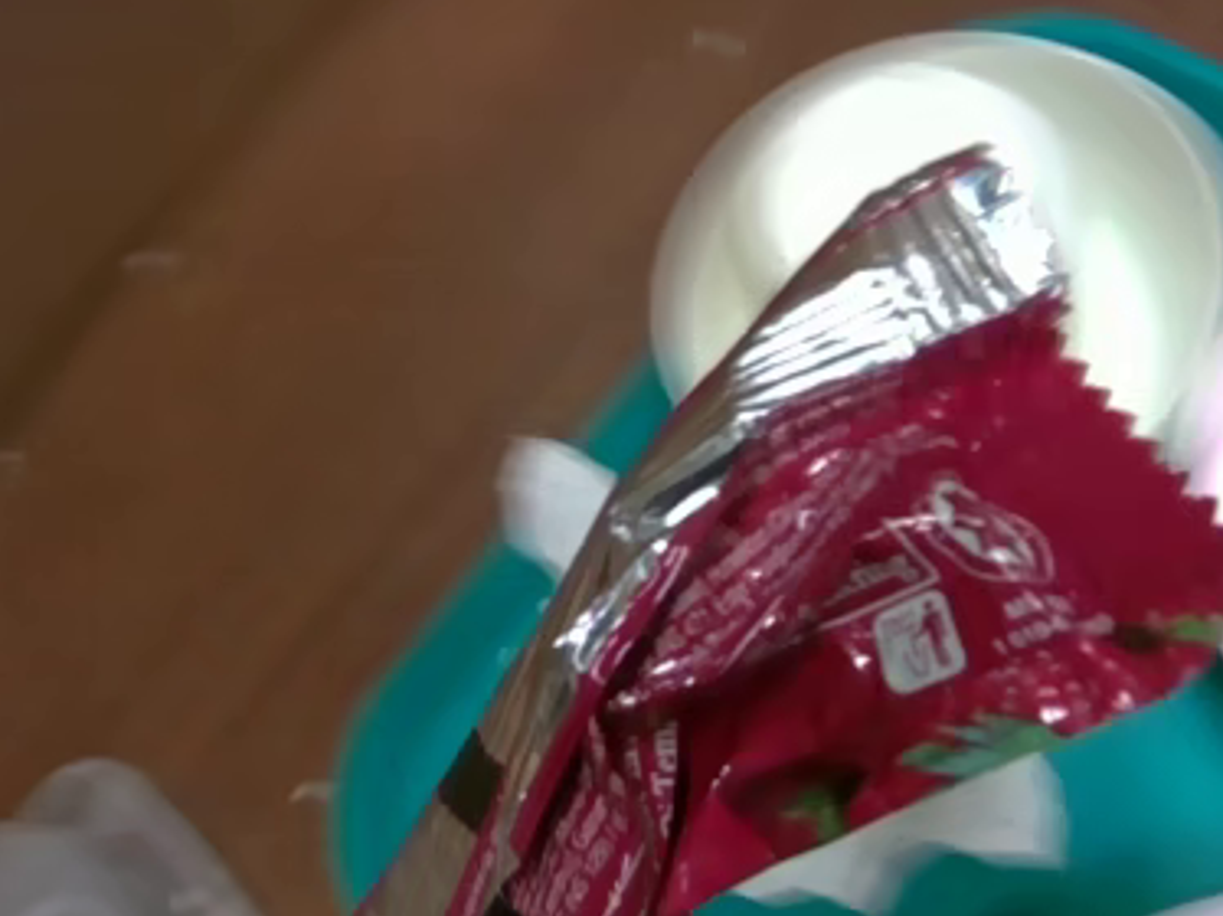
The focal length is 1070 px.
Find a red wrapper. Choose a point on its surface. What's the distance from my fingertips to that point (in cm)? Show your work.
Where the fingertips would meet: pixel (580, 883), depth ≈ 9.5 cm
Red wrapper: pixel (963, 583), depth ≈ 8.4 cm
Forward = object depth - fingertip depth = 8.4 - 9.5 = -1.1 cm
Right of the fingertips ≈ 3.0 cm
Down from the fingertips ≈ -2.8 cm
Total distance = √(forward² + right² + down²) = √((-1.1)² + 3.0² + (-2.8)²) = 4.2 cm
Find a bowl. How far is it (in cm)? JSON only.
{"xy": [1129, 171], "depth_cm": 21.9}
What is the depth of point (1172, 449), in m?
0.203
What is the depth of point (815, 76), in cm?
31.1
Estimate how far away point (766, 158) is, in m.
0.207
